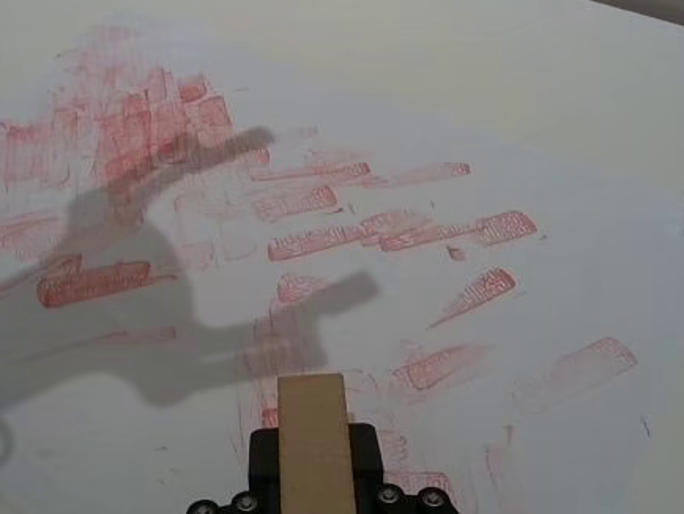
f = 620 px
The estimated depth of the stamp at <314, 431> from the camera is 149 mm.
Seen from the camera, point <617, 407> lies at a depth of 194 mm.
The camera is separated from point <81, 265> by 226 mm.
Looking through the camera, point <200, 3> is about 317 mm away.
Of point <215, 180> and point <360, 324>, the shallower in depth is point <360, 324>.
